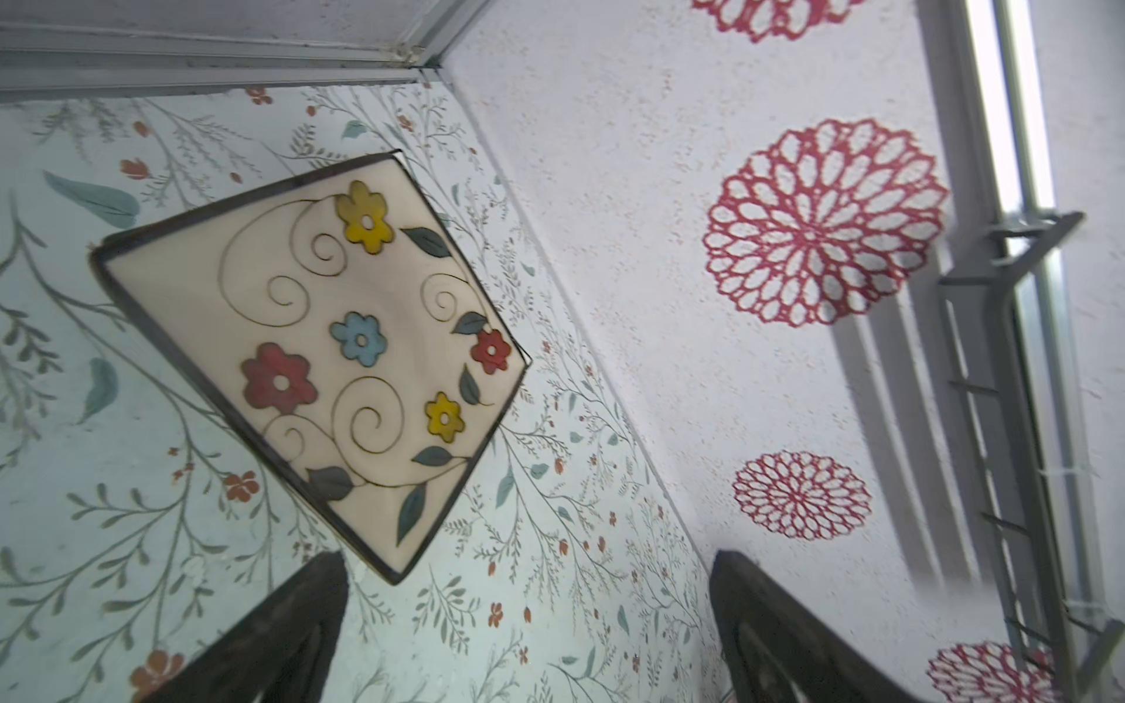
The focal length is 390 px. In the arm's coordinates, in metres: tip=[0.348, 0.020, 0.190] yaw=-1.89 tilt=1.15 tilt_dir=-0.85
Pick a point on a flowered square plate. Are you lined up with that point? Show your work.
Flowered square plate: pixel (306, 294)
Spot straight below the gripper: (249, 563)
Gap right in the image ≈ -0.013 m (measured parallel to the ground, though from here the point appears right of the landing spot)
Gap up in the image ≈ 0.137 m
Image right, in the arm's axes = (cos(yaw), sin(yaw)) = (cos(-1.89), sin(-1.89)) = (-0.314, -0.949)
Image up, in the arm's axes = (-sin(yaw), cos(yaw)) = (0.949, -0.314)
Move = gap right × image right + gap up × image up = -0.013 × (-0.314, -0.949) + 0.137 × (0.949, -0.314) = (0.134, -0.031) m
Goal = tip + move = (0.348, 0.020) + (0.134, -0.031) = (0.482, -0.011) m
Distance to move = √(0.134² + (-0.031)²) = 0.138 m
Lined up (within 0.02 m)? 0.138 ≥ 0.02, so no
